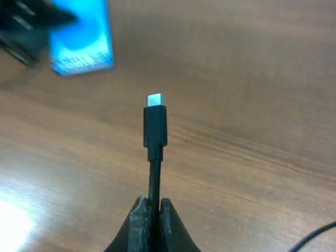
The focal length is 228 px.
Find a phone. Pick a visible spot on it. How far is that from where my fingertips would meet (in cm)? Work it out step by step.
Where the fingertips would meet: at (156, 208), depth ≈ 9.5 cm
Phone: at (80, 42), depth ≈ 28.2 cm
Forward = object depth - fingertip depth = 28.2 - 9.5 = 18.7 cm
Right of the fingertips ≈ -9.4 cm
Down from the fingertips ≈ -13.8 cm
Distance = √(forward² + right² + down²) = √(18.7² + (-9.4)² + (-13.8)²) = 25.1 cm
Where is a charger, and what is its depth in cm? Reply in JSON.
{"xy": [155, 129], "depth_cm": 10.2}
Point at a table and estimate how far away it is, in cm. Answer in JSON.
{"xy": [271, 84], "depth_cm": 44.0}
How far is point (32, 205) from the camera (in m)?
0.441
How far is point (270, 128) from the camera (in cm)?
41.5
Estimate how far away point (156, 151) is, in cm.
9.9
